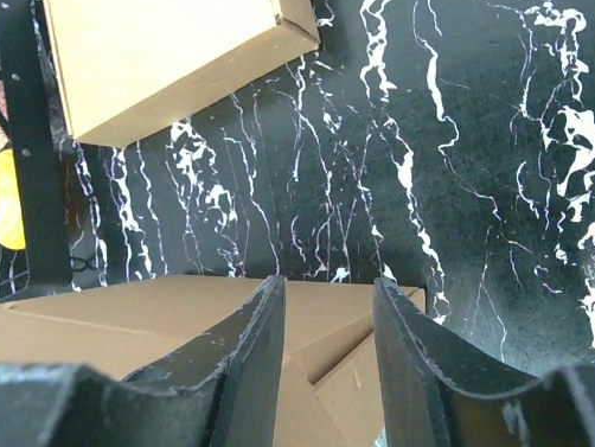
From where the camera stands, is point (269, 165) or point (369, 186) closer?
point (369, 186)

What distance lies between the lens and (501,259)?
1.045 feet

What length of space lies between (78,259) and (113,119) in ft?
0.664

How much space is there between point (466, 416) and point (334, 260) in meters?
0.344

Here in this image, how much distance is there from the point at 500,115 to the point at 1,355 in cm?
33.1

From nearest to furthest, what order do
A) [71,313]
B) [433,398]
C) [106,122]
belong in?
[433,398] < [71,313] < [106,122]

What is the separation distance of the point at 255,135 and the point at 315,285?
15.0cm

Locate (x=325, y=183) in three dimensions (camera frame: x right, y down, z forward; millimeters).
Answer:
(24, -34, 394)

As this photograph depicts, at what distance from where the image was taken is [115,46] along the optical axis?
0.438m

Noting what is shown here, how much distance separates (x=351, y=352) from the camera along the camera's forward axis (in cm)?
23.9

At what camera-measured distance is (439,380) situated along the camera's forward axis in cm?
6.7

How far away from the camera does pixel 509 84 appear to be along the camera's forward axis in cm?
31.4

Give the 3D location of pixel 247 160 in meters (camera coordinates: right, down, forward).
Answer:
(-0.046, -0.058, 0.437)

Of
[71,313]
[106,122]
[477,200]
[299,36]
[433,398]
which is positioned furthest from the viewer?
[106,122]

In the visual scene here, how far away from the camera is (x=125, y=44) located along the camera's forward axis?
1.413 feet

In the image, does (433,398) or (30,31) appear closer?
(433,398)

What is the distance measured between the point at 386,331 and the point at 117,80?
1.335 ft

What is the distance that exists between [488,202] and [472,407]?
1.000 ft

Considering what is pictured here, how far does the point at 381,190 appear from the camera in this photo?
0.367 meters

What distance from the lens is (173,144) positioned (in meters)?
0.487

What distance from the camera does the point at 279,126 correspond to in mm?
417

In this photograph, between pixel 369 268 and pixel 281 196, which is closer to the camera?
pixel 369 268

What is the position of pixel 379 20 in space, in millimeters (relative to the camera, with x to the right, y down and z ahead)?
(66, -161, 365)
